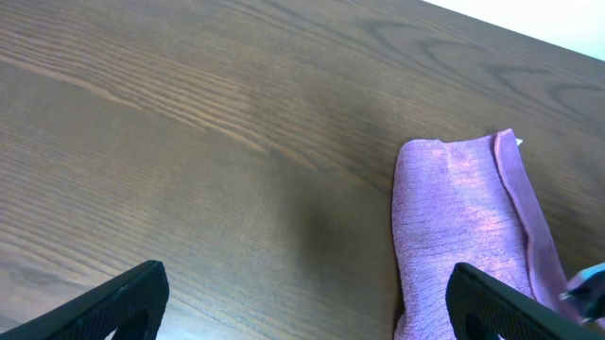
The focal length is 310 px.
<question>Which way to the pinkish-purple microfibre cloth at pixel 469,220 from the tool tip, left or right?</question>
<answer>right</answer>
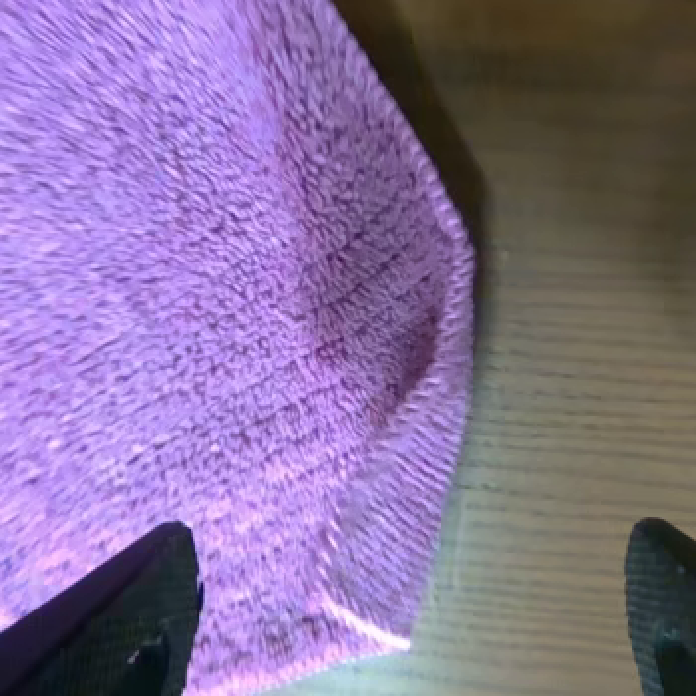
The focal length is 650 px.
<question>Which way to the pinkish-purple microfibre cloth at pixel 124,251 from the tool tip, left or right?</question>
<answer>left</answer>
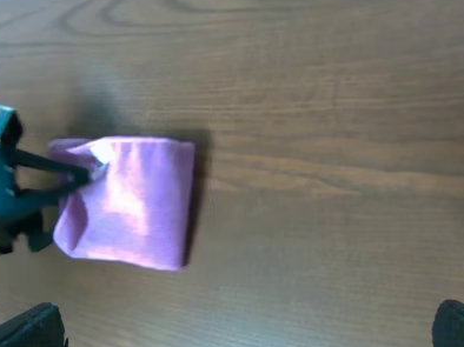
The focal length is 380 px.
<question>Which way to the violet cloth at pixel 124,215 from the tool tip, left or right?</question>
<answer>left</answer>
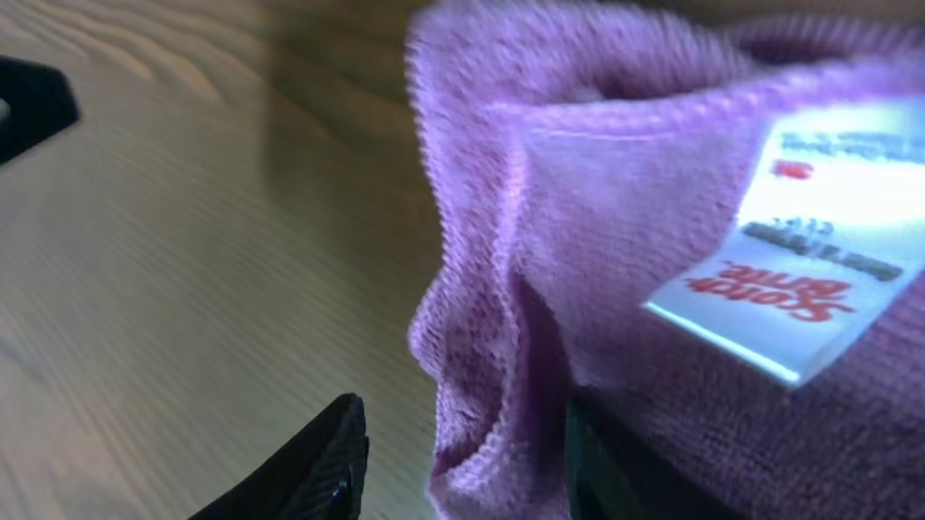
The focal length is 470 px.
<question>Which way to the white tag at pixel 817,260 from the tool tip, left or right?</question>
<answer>right</answer>
